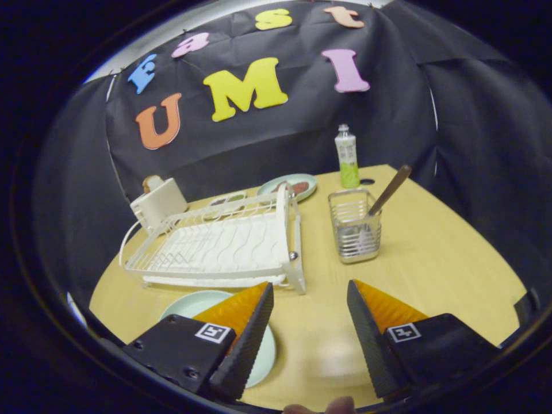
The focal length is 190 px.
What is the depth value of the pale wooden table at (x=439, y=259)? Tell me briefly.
About 7.9 inches.
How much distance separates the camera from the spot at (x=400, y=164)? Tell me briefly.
Estimated at 29.6 inches.
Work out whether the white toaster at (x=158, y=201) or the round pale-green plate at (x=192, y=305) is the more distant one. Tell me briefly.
the white toaster
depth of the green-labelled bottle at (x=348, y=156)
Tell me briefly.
Roughly 19.0 inches from the viewpoint.
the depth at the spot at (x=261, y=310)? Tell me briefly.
About 4.1 inches.
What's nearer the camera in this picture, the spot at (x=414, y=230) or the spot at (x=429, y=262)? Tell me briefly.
Looks like the spot at (x=429, y=262).
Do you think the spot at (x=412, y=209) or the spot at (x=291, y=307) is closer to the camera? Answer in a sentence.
The nearer one is the spot at (x=291, y=307).
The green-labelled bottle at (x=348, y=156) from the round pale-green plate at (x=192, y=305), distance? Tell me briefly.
22.0 inches
